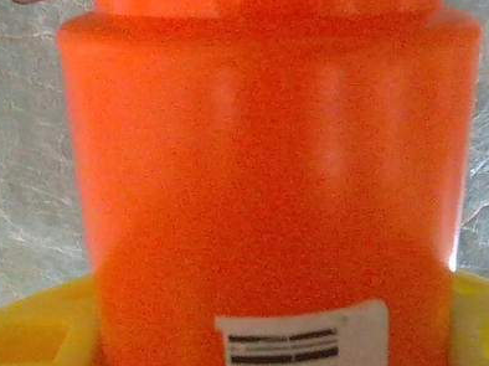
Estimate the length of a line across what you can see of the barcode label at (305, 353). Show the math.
Physical size ~ 2.0 cm
Edges: (225, 353), (387, 353)
Size in the image = 387 - 225 = 162 px
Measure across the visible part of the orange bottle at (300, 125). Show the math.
Physical size ~ 4.8 cm
Edges: (72, 125), (468, 125)
Size in the image = 468 - 72 = 396 px
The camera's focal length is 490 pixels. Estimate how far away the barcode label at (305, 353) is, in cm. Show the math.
Distance = focal length * physical size / size in the image = 490 * 2.0 / 162 = 6.0 cm
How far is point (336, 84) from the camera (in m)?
0.049
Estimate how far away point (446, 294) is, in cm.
6.5
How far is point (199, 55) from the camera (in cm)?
4.8
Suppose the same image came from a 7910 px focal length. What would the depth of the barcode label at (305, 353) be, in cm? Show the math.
Distance = focal length * physical size / size in the image = 7910 * 2.0 / 162 = 97.7 cm
